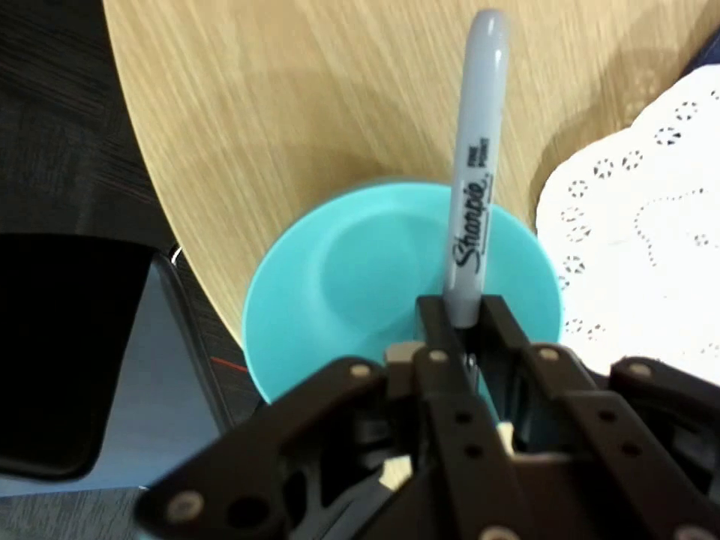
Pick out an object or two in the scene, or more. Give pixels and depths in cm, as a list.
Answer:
- white doily (699, 225): 33.1 cm
- black chair (10, 337): 43.2 cm
- marker (475, 172): 14.1 cm
- bowl (355, 286): 34.3 cm

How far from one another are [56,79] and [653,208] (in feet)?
3.368

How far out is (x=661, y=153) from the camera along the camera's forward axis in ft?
1.015

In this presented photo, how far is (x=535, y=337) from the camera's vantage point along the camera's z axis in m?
0.317

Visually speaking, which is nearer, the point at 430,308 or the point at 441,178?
the point at 430,308

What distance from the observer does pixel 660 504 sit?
75 mm

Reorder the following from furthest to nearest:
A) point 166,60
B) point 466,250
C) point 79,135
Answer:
point 79,135 > point 166,60 > point 466,250

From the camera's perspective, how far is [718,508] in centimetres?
7.5

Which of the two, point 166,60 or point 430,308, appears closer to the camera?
point 430,308

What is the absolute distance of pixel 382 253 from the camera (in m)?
0.336

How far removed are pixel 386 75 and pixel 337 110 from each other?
32mm

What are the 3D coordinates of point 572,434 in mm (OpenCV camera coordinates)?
(37, 29, 96)

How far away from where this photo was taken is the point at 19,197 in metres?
1.085

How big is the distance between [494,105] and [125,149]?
3.456 feet

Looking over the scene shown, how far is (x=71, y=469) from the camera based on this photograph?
0.353m

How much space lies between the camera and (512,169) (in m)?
0.319

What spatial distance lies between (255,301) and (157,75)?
5.14 inches

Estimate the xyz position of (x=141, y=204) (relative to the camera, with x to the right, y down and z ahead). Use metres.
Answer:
(-0.439, -0.132, 1.105)
